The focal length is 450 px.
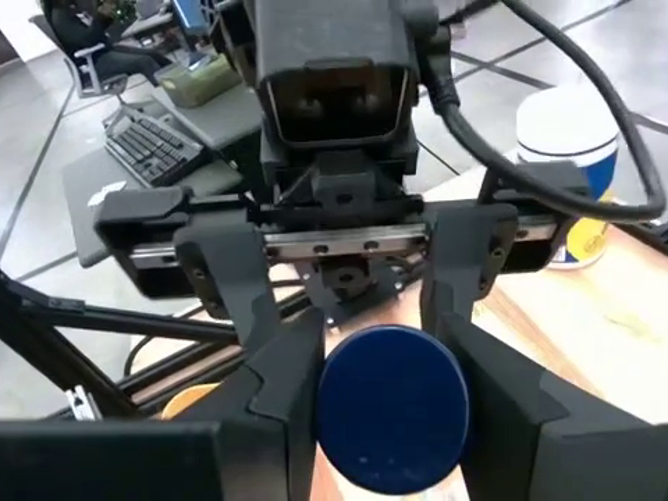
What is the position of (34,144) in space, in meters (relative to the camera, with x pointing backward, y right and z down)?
(-4.221, -2.798, -0.993)

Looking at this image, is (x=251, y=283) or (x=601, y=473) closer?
(x=601, y=473)

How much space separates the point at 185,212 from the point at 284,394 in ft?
0.404

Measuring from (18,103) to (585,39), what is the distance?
5.772 metres

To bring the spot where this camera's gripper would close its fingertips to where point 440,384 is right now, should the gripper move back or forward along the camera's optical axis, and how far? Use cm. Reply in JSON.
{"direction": "back", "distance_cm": 3.1}

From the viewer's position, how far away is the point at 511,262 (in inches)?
7.83

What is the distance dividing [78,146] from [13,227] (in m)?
1.041

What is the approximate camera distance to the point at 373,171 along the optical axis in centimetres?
17.3

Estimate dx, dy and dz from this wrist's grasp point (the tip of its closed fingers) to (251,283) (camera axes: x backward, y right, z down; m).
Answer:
(-0.052, -0.041, -0.007)

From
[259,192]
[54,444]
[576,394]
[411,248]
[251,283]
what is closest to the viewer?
[54,444]

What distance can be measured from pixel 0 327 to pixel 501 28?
13.354 ft

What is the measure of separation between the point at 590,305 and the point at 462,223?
47.6cm

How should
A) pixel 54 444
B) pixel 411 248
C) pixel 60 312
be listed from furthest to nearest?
pixel 60 312 → pixel 411 248 → pixel 54 444

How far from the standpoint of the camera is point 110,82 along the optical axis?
3433mm

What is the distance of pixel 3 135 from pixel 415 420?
5.793 m

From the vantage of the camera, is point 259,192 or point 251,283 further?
point 259,192

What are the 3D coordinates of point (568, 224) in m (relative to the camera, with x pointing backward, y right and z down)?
(-0.178, 0.093, -0.010)

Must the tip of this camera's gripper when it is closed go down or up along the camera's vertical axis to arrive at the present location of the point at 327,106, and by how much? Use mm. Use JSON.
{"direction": "up", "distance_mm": 67}

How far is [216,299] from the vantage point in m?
0.185

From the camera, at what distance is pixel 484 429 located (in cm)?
7.4

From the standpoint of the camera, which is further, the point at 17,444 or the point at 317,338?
the point at 317,338

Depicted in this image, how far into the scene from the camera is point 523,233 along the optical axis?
18.2cm

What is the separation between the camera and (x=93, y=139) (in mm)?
3858

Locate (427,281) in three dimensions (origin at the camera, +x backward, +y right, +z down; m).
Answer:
(-0.164, 0.034, 0.011)

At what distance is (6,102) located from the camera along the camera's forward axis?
5291mm

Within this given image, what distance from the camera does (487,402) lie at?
0.073m

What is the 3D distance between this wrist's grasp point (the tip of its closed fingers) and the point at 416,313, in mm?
520
